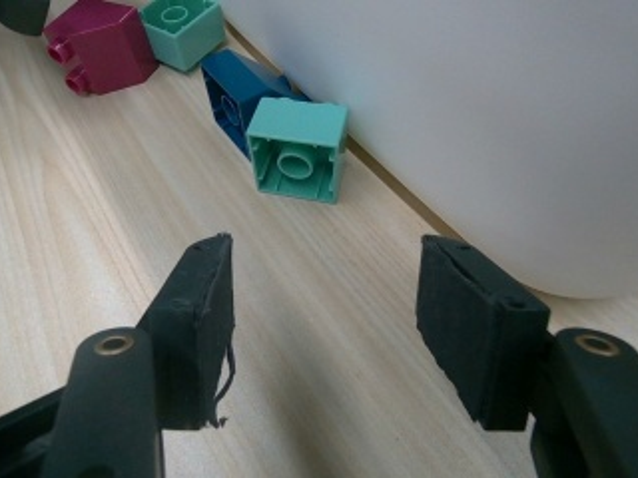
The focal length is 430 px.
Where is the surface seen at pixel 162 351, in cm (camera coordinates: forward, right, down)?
(7.0, -2.6, 1.9)

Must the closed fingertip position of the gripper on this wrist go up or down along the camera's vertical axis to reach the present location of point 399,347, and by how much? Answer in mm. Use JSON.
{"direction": "down", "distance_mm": 28}

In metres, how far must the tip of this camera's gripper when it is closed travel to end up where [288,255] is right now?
0.044

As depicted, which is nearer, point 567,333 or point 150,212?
point 567,333

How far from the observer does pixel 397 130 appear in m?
0.141

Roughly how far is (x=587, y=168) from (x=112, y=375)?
102mm

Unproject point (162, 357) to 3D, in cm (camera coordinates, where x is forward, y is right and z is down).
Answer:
(7.0, -2.6, 2.0)

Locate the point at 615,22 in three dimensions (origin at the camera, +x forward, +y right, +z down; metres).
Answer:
(0.076, 0.049, -0.036)

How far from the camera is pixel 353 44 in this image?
13.5cm

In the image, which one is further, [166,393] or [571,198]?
[571,198]

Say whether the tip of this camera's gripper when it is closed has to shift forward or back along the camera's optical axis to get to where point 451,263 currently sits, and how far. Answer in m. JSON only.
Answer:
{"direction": "back", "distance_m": 0.026}

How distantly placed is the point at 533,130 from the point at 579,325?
73 mm

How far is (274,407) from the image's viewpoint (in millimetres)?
128

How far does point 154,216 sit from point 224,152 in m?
0.040

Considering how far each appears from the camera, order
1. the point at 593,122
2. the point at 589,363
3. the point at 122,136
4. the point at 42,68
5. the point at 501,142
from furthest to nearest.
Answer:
the point at 42,68
the point at 122,136
the point at 501,142
the point at 593,122
the point at 589,363

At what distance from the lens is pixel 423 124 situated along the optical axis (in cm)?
13.0

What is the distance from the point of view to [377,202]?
167 mm

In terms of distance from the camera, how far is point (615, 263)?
11.8 centimetres

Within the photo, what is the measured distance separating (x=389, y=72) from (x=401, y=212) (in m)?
0.054

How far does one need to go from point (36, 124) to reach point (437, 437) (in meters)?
0.210

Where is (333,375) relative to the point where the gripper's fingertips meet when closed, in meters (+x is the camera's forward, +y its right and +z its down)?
(0.020, 0.004, 0.035)

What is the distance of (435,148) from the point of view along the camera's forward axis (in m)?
0.132

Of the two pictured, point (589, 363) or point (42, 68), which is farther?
point (42, 68)

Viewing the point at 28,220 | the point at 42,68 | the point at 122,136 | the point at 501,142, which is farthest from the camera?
the point at 42,68

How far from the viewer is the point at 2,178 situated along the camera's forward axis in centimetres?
17.6

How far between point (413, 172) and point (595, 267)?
0.192ft

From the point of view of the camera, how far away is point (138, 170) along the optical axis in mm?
177
